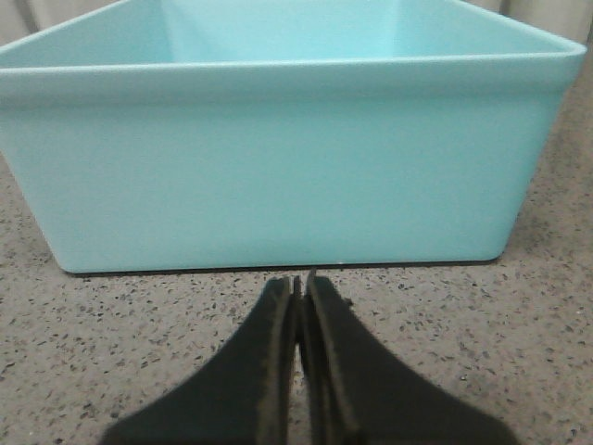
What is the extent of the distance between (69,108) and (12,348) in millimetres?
98

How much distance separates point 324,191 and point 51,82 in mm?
111

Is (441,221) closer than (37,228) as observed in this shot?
Yes

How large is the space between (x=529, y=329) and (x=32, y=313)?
21.0cm

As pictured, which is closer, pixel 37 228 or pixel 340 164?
pixel 340 164

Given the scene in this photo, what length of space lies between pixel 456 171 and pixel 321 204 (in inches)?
2.27

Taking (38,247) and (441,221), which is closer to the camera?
(441,221)

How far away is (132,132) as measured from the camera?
176 millimetres

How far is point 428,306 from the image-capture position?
0.198 metres

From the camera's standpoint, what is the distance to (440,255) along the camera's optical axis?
0.217 metres

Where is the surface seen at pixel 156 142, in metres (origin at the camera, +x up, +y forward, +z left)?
(0.023, 0.179, 0.055)

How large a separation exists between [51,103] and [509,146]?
0.579ft

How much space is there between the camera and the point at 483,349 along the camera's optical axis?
17.7 centimetres

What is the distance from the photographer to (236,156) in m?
0.183

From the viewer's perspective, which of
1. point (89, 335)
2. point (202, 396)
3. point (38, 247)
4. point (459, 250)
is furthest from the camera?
point (38, 247)

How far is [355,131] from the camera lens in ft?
0.585

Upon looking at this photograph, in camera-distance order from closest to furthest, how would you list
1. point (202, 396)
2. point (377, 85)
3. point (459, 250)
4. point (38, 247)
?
1. point (202, 396)
2. point (377, 85)
3. point (459, 250)
4. point (38, 247)

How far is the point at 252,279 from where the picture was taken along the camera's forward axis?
0.708ft

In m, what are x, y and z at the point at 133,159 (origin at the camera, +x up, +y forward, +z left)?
(0.017, 0.183, 0.065)

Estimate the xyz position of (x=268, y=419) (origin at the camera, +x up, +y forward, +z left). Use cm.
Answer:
(-2.9, 6.2, 0.4)

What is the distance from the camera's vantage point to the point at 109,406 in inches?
6.27

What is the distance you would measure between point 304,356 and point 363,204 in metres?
0.097

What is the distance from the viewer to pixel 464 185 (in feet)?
0.636
